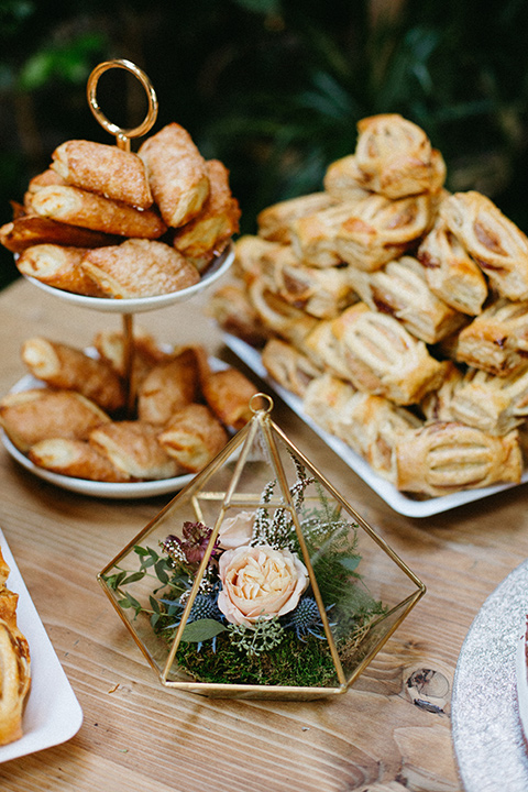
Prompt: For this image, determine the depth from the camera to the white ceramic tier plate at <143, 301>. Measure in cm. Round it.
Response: 72 centimeters

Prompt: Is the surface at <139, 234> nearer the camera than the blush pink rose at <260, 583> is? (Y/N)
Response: N

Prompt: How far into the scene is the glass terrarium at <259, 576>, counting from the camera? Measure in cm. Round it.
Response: 63 centimeters

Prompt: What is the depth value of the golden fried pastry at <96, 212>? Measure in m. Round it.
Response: 0.72 meters

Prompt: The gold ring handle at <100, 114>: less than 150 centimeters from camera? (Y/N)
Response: Y

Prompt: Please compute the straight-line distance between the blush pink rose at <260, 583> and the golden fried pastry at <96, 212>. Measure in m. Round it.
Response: 0.28 meters

